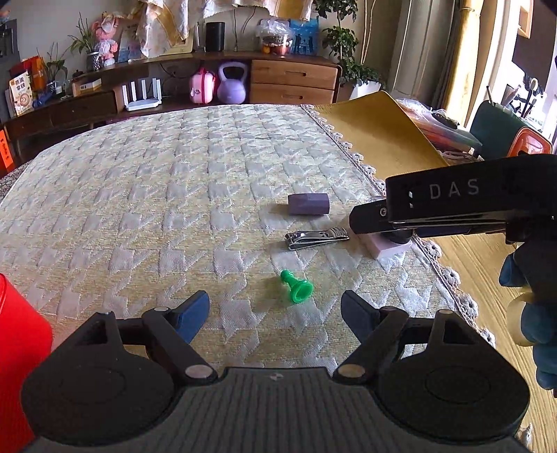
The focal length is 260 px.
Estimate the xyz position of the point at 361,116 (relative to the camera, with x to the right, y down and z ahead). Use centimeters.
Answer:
(16.6, -22.5, 45.1)

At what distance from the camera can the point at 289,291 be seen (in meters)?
0.171

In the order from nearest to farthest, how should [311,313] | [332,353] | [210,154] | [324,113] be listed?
[332,353]
[311,313]
[210,154]
[324,113]

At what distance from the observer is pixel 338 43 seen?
1277 millimetres

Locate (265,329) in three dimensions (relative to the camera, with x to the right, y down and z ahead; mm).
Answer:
(-6, 60, 155)

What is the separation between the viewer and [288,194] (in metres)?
0.259

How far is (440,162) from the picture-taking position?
14.09 inches

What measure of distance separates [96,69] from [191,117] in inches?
60.31

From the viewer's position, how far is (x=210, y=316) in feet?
0.518

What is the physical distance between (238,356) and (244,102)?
1.528m

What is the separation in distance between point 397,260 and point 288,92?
4.641 ft

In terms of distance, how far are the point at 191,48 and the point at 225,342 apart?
174.6cm

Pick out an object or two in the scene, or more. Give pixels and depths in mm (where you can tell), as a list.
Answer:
- pink eraser (390, 246): 202 mm
- metal nail clipper (316, 238): 209 mm
- purple hexagonal block (308, 203): 229 mm
- green chess pawn (296, 288): 168 mm
- low wooden sideboard (291, 74): 1279 mm
- red tin (17, 348)

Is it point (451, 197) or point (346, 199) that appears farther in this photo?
point (346, 199)

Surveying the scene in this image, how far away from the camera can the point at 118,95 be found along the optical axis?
4.020ft

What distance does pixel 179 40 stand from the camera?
121.1cm

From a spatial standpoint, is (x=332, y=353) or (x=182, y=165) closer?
(x=332, y=353)

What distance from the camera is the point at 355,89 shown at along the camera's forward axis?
52.25 inches
